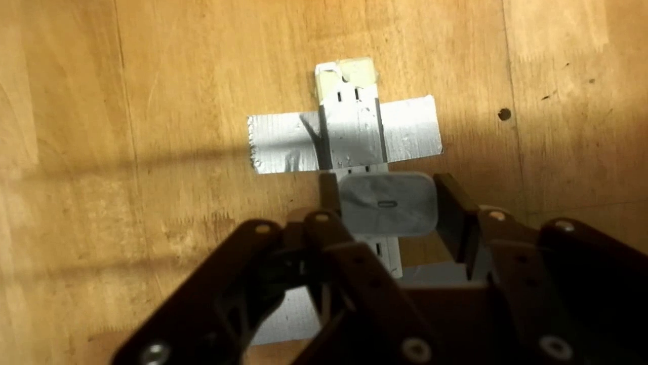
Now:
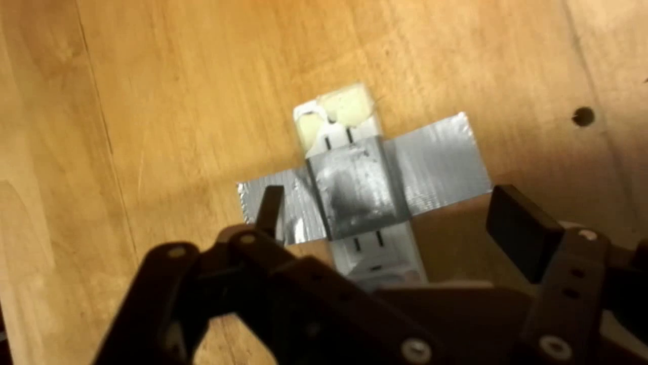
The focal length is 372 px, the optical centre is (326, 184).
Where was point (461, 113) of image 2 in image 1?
[431, 96]
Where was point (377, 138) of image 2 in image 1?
[377, 100]
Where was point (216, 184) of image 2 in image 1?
[228, 113]
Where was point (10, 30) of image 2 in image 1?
out of view
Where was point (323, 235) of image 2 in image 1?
[317, 167]
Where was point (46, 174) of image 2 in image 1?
[41, 73]
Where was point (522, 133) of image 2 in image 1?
[466, 118]
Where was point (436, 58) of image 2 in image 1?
[420, 53]
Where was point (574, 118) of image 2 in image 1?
[498, 114]
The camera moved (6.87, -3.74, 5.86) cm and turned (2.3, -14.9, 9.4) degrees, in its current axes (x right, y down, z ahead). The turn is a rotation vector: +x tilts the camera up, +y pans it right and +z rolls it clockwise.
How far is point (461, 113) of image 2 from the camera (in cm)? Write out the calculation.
Same point in image 1: (431, 96)
Lens distortion: small
With the camera's turn undone = (431, 96) rotated by (-2.3, 14.9, -9.4) degrees = (527, 77)
Disparity in x = 527 - 461 = 66 px
Pixels from centre = 527 - 326 = 201 px
Depth = (focal length * move right - pixels from centre * move ahead) / disparity = (372 * 6.87 - 201 * 5.86) / 66 = (2555.64 - 1177.86) / 66 = 1377.78 / 66 = 20.9 cm
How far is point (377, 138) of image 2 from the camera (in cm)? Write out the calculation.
Same point in image 1: (377, 100)
Lens distortion: small
With the camera's turn undone = (377, 100) rotated by (-2.3, 14.9, -9.4) degrees = (466, 95)
Disparity in x = 466 - 377 = 89 px
Pixels from centre = 466 - 326 = 140 px
Depth = (focal length * move right - pixels from centre * move ahead) / disparity = (372 * 6.87 - 140 * 5.86) / 89 = (2555.64 - 820.4) / 89 = 1735.24 / 89 = 19.5 cm
